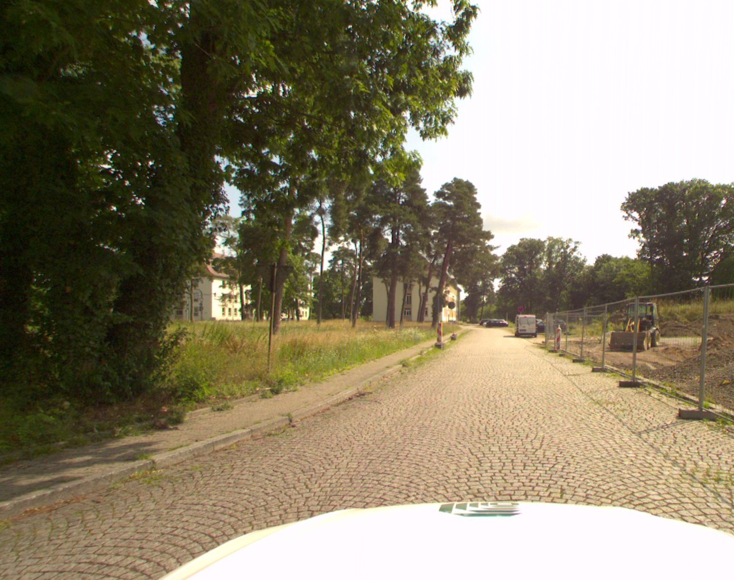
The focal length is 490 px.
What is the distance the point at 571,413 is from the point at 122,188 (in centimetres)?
720

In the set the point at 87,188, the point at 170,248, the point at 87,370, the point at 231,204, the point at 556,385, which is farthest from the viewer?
the point at 556,385

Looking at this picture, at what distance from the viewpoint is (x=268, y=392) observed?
33.0 feet

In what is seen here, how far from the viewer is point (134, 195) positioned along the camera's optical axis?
7.04m

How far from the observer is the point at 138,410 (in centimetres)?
803

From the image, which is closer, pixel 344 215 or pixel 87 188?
pixel 87 188

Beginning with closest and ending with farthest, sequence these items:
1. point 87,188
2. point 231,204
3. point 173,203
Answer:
1. point 87,188
2. point 173,203
3. point 231,204

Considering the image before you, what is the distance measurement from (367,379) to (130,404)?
18.7ft

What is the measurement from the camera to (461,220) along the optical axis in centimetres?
5652

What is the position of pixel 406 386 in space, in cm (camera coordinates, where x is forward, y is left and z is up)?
(1128, -98, -221)

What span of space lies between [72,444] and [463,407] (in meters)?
5.27

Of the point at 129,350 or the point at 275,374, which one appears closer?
the point at 129,350

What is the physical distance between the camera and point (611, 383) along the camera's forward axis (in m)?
10.4

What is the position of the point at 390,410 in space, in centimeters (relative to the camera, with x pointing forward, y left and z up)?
(823, -45, -199)

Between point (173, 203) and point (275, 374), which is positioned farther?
point (275, 374)

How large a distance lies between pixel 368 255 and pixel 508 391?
46822mm

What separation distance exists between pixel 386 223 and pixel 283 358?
3883 cm

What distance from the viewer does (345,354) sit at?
16.8m

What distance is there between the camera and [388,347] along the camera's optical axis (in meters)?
21.8

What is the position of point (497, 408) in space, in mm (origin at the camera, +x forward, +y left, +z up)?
(7809, -2200, -1951)

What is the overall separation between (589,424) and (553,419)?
1.76 feet

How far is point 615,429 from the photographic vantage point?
6009 mm

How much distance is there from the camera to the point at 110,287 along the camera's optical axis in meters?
8.30
